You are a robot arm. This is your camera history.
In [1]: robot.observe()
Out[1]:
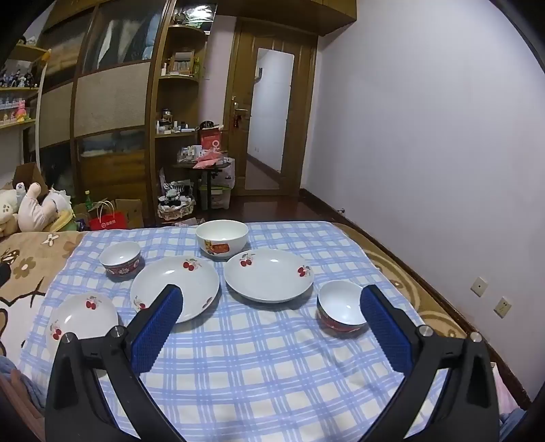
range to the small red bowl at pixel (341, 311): 36 cm
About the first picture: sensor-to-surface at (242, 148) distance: 201 cm
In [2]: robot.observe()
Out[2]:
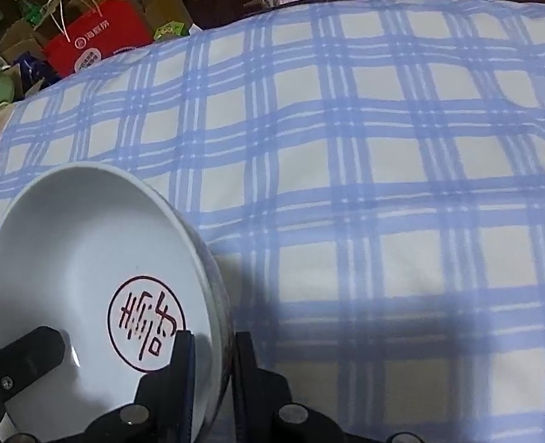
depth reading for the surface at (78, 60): 71 cm
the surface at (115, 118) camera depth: 26 cm
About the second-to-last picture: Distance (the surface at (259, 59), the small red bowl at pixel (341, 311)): 225 cm
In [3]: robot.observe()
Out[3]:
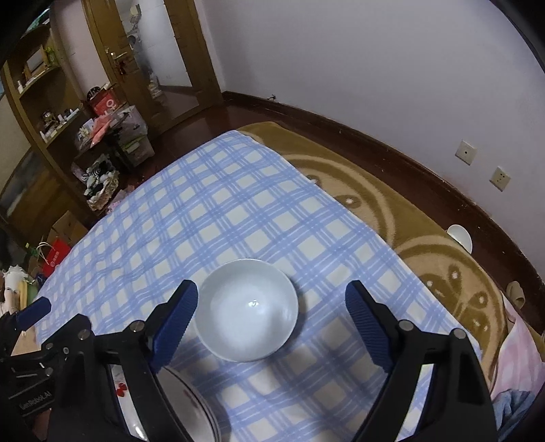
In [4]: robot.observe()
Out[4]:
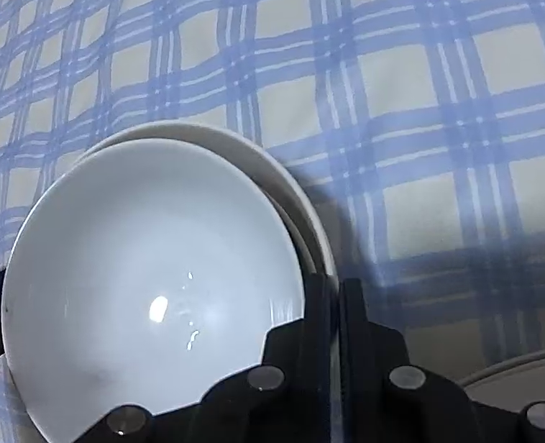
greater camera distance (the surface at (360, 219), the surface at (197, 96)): the surface at (197, 96)
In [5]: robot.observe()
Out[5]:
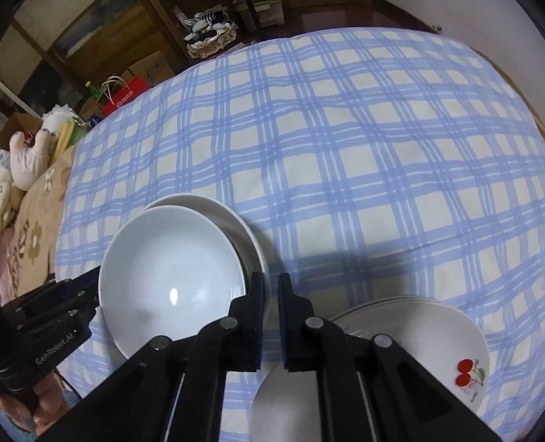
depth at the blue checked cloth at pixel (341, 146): 18 cm
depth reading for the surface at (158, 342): 6 cm
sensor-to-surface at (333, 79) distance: 22 cm
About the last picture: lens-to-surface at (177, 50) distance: 88 cm
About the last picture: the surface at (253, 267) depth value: 14 cm
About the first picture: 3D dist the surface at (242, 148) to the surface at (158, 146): 90 cm
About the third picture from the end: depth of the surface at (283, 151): 42 cm
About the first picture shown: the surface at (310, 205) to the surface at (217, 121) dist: 131 cm
